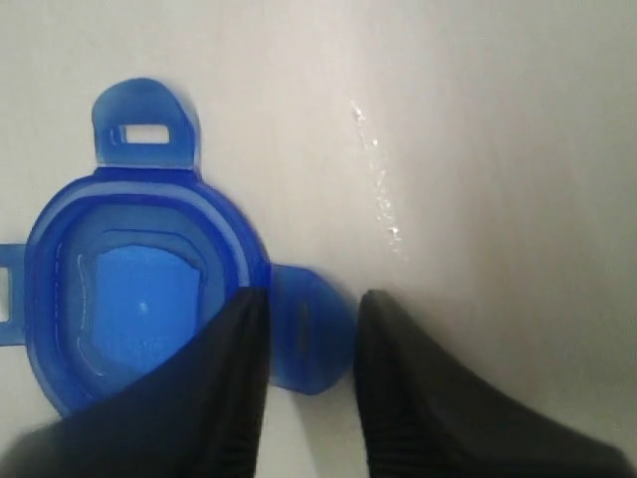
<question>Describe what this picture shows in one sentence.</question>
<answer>A blue plastic lid-like item with tabs around its edge lies on a pale surface, with two dark, blurry gripper fingers reaching in from the bottom.</answer>
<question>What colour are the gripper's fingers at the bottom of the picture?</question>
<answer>Black</answer>
<question>Is the blue lid seen at (140, 289) farther from the camera than the point at (557, 146), or is it the other way around?</question>
<answer>blue lid seen at (140, 289)</answer>
<question>Find the distance between the point at (559, 296) and the camera. Use mm. Digits only.</question>
<answer>110</answer>
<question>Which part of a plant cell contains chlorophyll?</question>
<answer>The chloroplasts</answer>
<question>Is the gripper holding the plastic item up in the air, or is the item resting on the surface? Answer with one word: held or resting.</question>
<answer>Resting</answer>
